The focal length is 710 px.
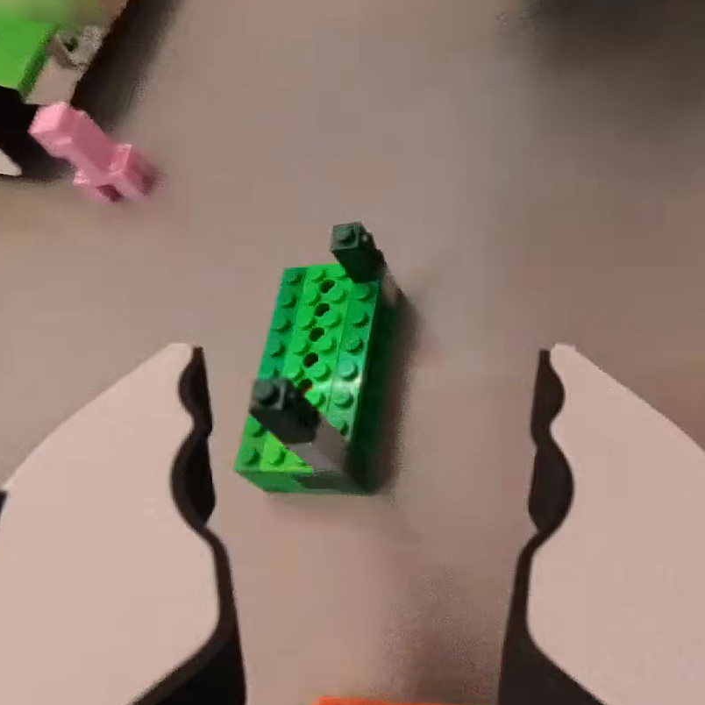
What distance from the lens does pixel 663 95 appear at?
0.696 feet

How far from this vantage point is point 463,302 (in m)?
0.20

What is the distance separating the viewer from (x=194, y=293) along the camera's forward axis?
0.816 feet

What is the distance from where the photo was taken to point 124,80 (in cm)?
34.4

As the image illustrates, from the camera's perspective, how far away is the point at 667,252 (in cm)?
18.5

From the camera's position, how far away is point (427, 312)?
0.676ft

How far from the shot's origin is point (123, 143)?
1.038 feet

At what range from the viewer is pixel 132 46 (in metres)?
0.36
